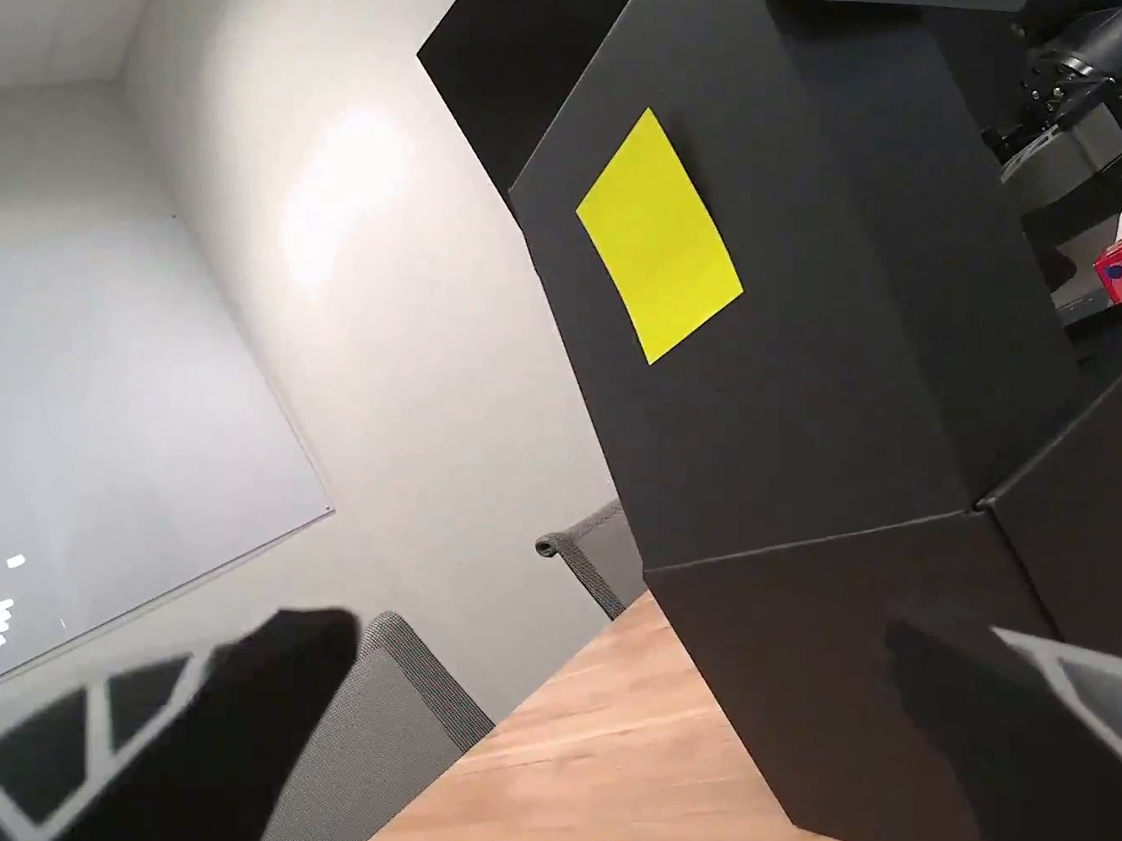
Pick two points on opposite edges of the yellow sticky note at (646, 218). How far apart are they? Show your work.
True size ≈ 7.7 cm
Edge pixels: (615, 153), (697, 326)
Size in the image = √((697 - 615)² + (326 - 153)²) = 191 px
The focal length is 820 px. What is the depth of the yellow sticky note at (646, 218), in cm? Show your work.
Distance from the camera = focal length · true size / size in the image = 820 · 7.7 / 191 = 33.1 cm
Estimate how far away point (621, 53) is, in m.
0.30
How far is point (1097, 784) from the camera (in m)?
0.07
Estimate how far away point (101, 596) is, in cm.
215.5
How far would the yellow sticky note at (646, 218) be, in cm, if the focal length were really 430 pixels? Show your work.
Distance from the camera = focal length · true size / size in the image = 430 · 7.7 / 191 = 17.3 cm
